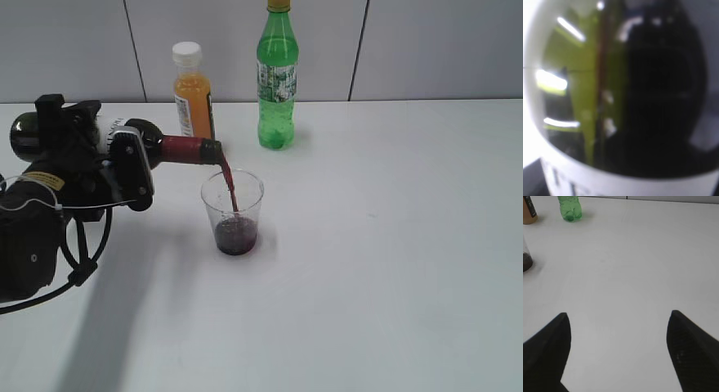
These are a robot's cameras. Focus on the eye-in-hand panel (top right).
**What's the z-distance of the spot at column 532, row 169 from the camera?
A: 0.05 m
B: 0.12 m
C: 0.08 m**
C

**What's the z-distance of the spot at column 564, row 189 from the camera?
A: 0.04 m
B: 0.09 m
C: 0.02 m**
B

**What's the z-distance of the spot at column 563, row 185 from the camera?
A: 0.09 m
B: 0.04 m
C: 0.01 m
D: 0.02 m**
A

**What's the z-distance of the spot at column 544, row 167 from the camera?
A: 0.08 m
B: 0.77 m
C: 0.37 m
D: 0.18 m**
A

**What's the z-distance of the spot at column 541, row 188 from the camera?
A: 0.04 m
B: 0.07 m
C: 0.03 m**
B

